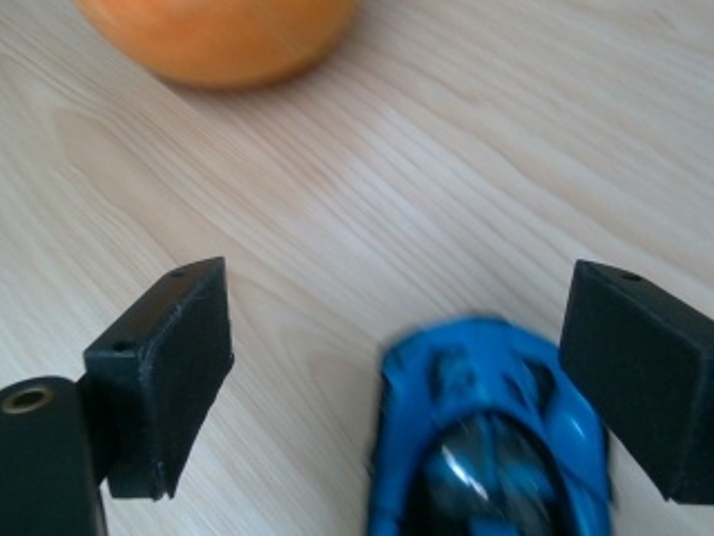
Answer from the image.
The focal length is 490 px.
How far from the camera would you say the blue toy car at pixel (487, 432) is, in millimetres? 133 mm.
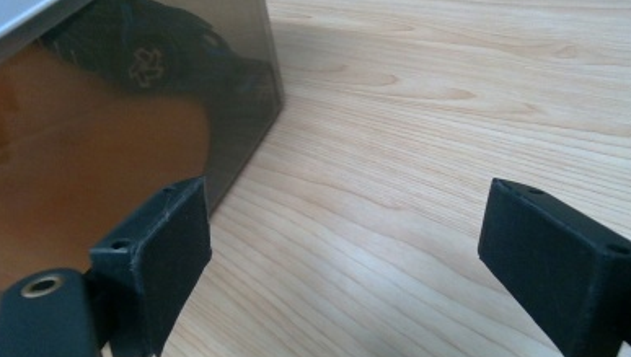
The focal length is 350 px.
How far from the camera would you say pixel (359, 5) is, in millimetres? 318 mm.
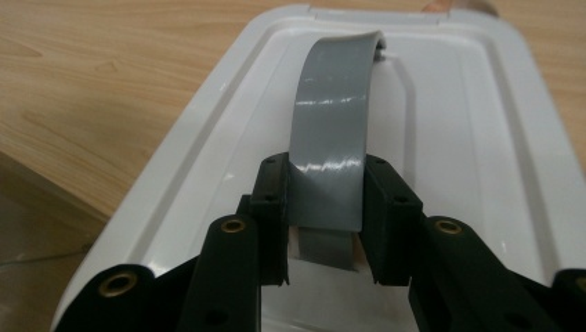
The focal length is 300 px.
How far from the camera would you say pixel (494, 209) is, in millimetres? 105 mm.
